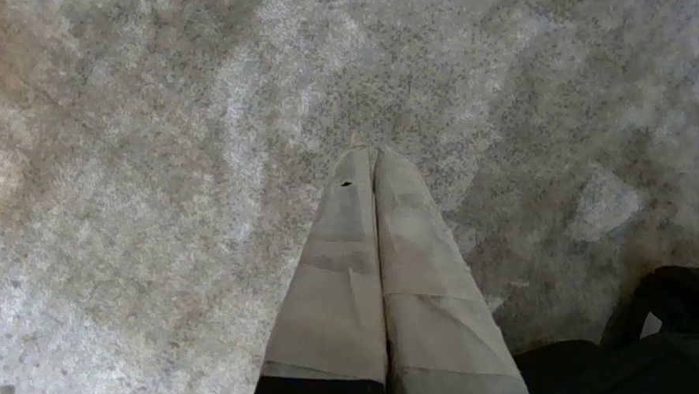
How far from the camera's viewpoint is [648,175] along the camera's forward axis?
0.499 meters

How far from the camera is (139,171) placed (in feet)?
1.585

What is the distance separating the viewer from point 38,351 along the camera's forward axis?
1.745ft

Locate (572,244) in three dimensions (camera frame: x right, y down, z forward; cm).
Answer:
(21.9, 4.7, 51.5)

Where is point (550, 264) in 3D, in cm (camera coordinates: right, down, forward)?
(19.9, 6.8, 52.0)

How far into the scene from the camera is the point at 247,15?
1.476 ft

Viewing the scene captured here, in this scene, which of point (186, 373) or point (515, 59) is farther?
point (186, 373)

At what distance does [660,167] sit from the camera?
0.497 meters

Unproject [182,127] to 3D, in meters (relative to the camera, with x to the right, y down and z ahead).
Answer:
(-0.160, -0.066, 0.474)

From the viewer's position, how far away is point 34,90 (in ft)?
1.512

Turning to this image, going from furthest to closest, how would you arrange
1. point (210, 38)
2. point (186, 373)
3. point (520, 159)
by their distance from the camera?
point (186, 373)
point (520, 159)
point (210, 38)

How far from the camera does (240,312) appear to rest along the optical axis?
52.4cm

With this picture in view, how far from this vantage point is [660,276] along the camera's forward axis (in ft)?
1.609

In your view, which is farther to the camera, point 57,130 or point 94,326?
point 94,326

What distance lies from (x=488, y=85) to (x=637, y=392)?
0.894 ft

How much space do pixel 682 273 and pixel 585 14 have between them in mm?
247

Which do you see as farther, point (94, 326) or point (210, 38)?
point (94, 326)

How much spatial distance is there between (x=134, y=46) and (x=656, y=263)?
547mm

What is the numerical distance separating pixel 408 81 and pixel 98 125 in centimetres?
29.6

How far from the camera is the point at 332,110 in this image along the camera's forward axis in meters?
0.474

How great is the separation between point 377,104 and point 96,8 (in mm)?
270

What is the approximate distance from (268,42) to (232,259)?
0.707 ft

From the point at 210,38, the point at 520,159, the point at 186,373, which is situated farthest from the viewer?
the point at 186,373
